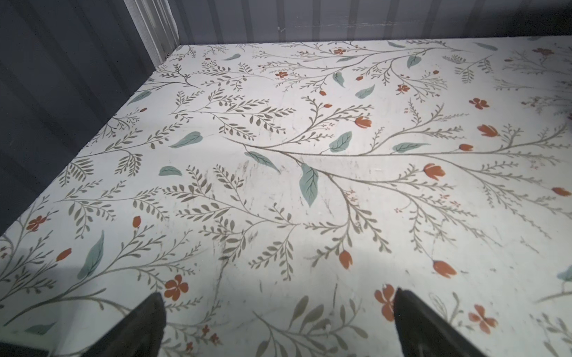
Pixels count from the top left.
Q1. What is the direct line distance between the spot at x=319, y=208 and the spot at x=401, y=308? In centimetres, please. Digits only.
A1. 8.7

Q2. Camera-to-spot at x=255, y=234 range? In centimetres, please. Digits only.
A2. 16.3

Q3. Out of the spot at x=319, y=208 and the spot at x=523, y=96, which is closer in?
A3. spot at x=319, y=208

Q4. What depth would a depth sensor at the camera report for the spot at x=401, y=308? In centimetres, please. Digits only.
A4. 9.2

